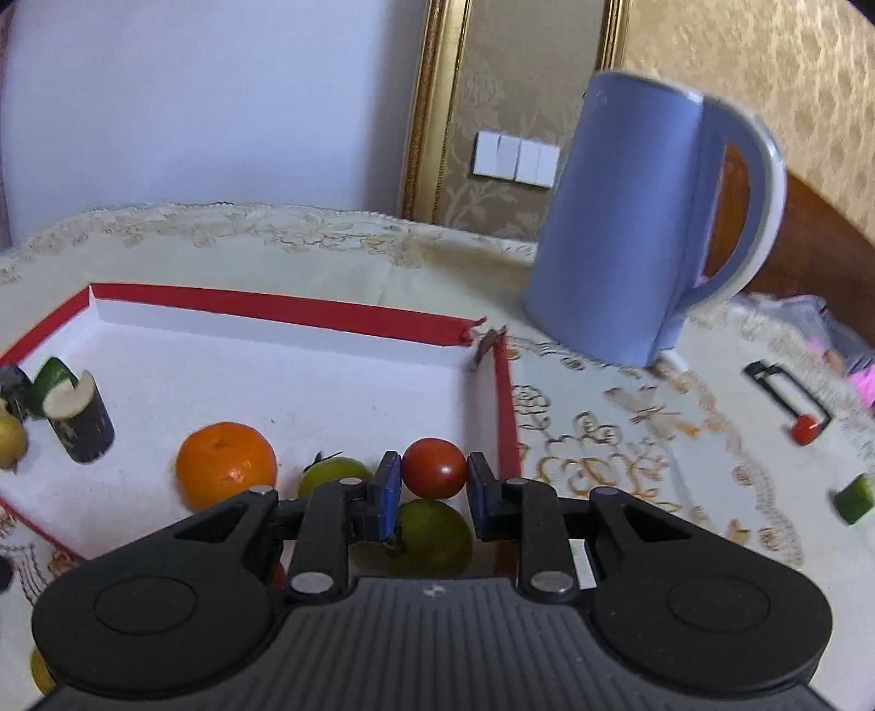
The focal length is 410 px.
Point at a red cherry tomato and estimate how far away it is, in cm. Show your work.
Position in the image: (432, 465)
Edges: (433, 438), (433, 499)
Size in the image = 499 - 438 = 61 px
Real size ≈ 2.0 cm
Depth = focal length × real size / size in the image = 410 × 2.0 / 61 = 13.4 cm
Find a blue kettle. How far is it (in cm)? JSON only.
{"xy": [615, 280], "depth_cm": 27.7}
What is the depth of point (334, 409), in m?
0.216
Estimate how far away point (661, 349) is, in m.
0.299
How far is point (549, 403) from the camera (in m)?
0.252
